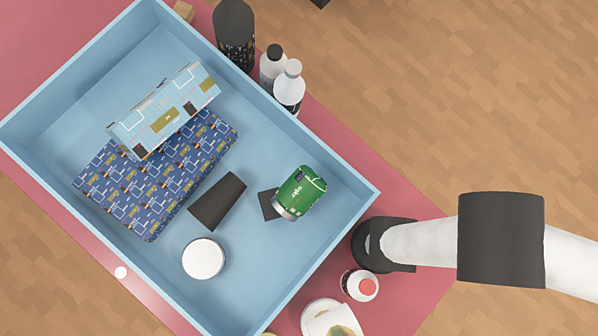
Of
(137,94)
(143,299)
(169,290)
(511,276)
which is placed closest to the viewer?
(511,276)

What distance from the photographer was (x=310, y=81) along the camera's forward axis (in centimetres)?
198.5

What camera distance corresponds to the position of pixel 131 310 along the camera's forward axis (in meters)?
1.752

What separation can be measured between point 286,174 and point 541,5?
1.843 meters

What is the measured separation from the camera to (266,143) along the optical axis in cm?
97.8

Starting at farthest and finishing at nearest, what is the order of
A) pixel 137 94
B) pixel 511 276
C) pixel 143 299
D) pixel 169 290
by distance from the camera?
pixel 137 94 > pixel 143 299 > pixel 169 290 > pixel 511 276

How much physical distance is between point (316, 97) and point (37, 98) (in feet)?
4.179

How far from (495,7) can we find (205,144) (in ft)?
5.887

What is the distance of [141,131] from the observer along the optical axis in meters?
0.826

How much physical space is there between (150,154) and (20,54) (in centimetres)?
37.5

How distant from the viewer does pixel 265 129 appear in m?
0.983

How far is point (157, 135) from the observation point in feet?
2.765

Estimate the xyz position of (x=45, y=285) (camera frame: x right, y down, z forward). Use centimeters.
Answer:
(-96.7, 44.9, 174.0)

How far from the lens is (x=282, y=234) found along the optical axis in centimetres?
94.5

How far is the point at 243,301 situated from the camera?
0.914 meters

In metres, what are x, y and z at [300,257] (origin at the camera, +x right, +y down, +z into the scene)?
(0.002, 0.185, 0.940)

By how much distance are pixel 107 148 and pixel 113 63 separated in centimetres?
19.8

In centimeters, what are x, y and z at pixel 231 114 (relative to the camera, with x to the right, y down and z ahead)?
(-14.6, -11.5, 98.2)

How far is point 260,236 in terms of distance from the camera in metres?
0.941

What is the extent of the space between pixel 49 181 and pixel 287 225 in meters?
0.459

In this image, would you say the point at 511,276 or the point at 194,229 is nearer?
the point at 511,276

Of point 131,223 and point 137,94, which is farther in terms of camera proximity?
point 137,94
